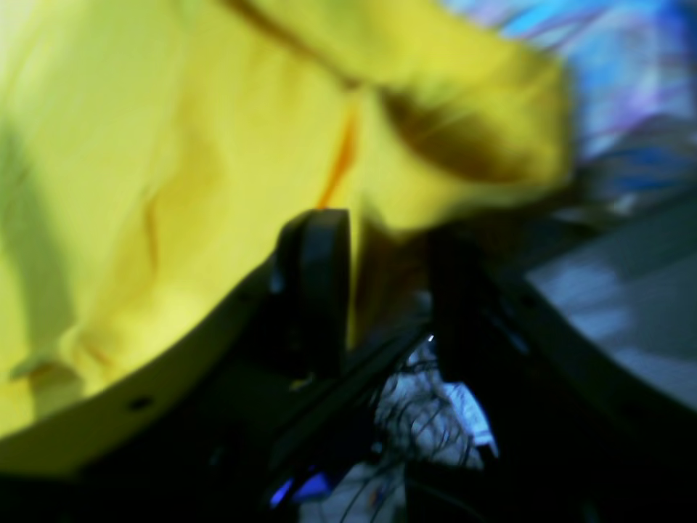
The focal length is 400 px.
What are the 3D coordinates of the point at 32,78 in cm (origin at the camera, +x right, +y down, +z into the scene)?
(-19.0, -11.1, 25.5)

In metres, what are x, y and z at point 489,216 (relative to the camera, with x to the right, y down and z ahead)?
(0.043, -0.014, 0.119)

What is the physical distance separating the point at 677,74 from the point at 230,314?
13.3 centimetres

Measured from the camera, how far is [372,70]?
133mm

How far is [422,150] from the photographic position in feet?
0.42

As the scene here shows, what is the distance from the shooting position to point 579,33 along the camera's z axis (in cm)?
11.3

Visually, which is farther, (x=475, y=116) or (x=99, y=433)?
(x=475, y=116)

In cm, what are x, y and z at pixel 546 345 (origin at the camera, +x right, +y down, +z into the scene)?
(3.3, 1.4, 6.3)

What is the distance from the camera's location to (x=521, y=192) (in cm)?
11.4

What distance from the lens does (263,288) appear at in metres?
0.09

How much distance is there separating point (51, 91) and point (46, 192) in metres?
0.06

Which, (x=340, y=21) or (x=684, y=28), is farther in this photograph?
(x=340, y=21)

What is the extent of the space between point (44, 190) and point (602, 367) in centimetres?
30.8

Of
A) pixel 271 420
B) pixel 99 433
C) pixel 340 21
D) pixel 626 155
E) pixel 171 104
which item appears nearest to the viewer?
pixel 99 433

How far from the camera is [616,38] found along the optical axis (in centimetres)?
10.8

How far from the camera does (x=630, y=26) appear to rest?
4.18 inches

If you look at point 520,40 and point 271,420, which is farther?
point 520,40

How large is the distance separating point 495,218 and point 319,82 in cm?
8.0

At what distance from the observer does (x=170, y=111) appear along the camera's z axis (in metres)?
0.18

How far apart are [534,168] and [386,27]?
2.64 inches

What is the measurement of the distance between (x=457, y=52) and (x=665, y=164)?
6.9 cm

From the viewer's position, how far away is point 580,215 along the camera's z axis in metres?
0.11

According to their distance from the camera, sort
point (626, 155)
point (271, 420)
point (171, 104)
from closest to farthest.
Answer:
1. point (271, 420)
2. point (626, 155)
3. point (171, 104)
